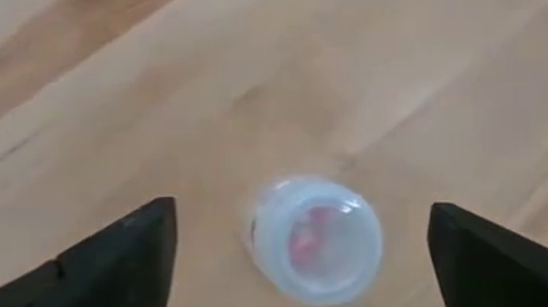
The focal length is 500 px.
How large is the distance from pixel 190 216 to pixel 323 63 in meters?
0.082

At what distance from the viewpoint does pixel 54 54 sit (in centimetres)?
18.8

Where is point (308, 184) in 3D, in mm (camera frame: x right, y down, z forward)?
(14, 12, 200)

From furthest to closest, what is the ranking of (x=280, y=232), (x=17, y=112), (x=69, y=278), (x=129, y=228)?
(x=17, y=112) → (x=280, y=232) → (x=129, y=228) → (x=69, y=278)

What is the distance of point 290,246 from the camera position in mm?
129

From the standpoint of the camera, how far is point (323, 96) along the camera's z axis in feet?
0.666

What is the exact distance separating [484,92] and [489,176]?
0.115ft

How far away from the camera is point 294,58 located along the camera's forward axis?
0.202 metres

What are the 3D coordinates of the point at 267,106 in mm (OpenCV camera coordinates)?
(-3, -19, 201)

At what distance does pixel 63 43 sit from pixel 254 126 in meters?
0.081

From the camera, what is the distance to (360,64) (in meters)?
0.203

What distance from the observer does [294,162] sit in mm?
202

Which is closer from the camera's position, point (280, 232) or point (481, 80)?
point (280, 232)

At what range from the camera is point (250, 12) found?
0.200m

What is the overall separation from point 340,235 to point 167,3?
120 millimetres

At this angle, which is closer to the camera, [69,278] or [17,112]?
[69,278]

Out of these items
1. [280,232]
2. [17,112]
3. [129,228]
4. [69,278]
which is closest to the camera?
[69,278]

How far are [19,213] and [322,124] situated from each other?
12.2 cm

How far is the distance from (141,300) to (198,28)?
0.447ft

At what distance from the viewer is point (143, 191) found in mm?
192

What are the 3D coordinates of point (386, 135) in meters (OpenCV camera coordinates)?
(0.046, -0.008, 0.205)

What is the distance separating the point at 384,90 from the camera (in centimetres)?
20.4

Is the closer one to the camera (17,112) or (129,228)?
(129,228)
